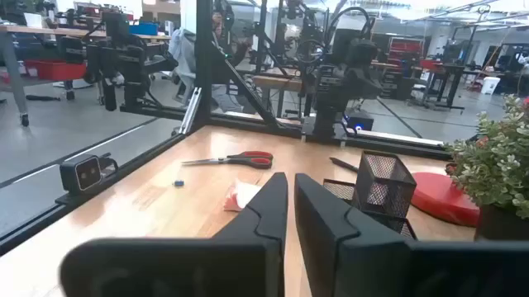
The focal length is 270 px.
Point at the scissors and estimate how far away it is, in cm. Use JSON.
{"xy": [256, 159], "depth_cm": 57.3}
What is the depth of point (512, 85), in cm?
404.5
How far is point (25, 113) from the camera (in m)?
2.967
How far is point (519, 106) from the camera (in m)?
0.329
